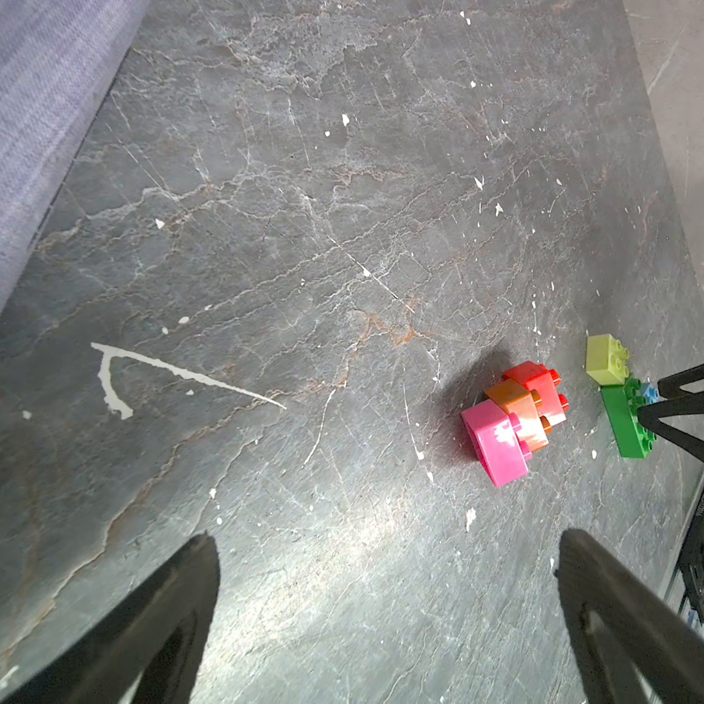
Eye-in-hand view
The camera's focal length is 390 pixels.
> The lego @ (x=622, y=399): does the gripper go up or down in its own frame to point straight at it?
Down.
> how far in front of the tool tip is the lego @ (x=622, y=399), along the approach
Around 22.0 cm.
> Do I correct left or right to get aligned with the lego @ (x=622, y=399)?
Right.
